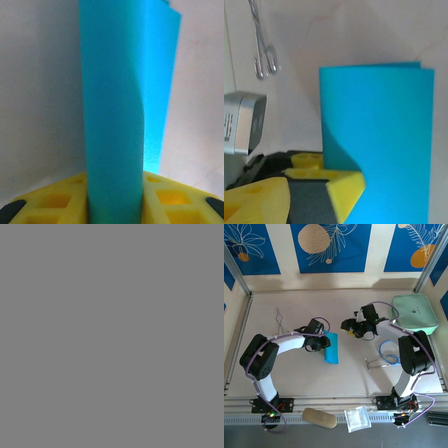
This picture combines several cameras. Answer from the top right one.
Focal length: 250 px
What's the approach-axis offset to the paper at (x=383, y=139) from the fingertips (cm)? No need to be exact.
9 centimetres

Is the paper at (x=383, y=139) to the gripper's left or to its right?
right

